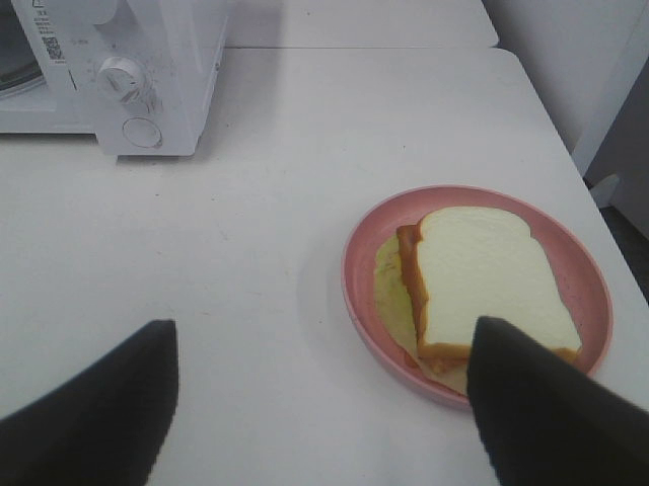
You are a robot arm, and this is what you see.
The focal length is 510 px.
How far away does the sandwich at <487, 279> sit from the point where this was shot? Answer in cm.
It's 36.9cm away.

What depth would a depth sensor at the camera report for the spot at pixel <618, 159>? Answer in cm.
The spot at pixel <618, 159> sits about 101.9cm away.

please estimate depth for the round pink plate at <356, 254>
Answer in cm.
The depth is 42.4cm.

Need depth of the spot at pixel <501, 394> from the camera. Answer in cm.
Maybe 10.4cm.

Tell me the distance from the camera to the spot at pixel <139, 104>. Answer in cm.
Roughly 47.4cm.

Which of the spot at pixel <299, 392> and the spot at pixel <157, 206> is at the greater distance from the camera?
The spot at pixel <157, 206>, it's more distant.

